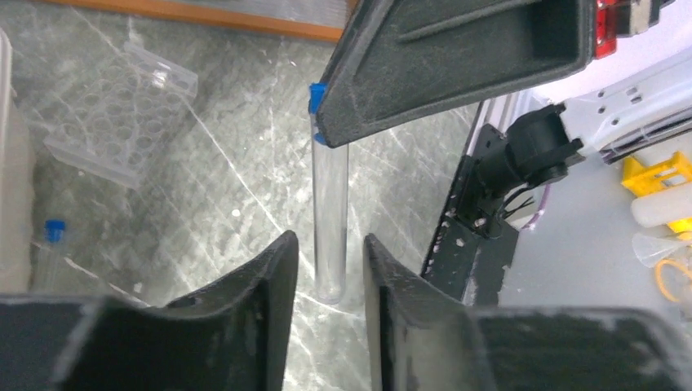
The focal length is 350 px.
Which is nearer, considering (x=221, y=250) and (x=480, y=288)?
(x=221, y=250)

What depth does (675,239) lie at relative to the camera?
681 millimetres

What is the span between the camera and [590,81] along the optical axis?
2.091ft

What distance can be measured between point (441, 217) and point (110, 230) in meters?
0.386

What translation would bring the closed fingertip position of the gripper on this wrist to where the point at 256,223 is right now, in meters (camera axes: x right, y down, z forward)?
(-0.089, 0.010, 0.228)

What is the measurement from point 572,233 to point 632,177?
0.242m

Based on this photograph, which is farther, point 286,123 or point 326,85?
point 286,123

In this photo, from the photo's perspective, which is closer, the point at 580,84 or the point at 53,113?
the point at 53,113

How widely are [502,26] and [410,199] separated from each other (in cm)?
37.2

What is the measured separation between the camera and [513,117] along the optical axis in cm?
62.7

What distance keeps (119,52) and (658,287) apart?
90.0 centimetres

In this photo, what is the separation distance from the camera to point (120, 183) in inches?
13.27

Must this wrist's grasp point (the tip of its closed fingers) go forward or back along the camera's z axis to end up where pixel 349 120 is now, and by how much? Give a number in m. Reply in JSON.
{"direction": "back", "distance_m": 0.045}

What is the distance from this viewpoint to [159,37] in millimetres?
410

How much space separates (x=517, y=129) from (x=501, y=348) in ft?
1.540

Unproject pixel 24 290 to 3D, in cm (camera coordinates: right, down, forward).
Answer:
(-25.7, 7.4, 28.0)

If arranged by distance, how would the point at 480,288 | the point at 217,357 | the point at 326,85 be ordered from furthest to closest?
the point at 480,288 > the point at 326,85 > the point at 217,357

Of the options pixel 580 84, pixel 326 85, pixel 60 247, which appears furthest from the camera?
pixel 580 84

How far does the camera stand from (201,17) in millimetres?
418

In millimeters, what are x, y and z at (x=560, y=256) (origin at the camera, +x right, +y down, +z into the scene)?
(336, 91, 546)

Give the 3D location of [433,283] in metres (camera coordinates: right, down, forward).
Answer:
(0.110, 0.106, 0.437)

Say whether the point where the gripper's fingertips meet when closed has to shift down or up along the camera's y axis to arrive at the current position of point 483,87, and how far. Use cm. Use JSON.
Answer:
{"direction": "up", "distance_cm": 5.2}

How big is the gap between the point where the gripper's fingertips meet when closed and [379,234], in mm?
289

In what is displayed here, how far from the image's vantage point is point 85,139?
339mm

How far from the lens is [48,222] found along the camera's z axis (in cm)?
29.7

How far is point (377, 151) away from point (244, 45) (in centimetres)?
22.1

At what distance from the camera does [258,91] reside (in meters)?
0.437
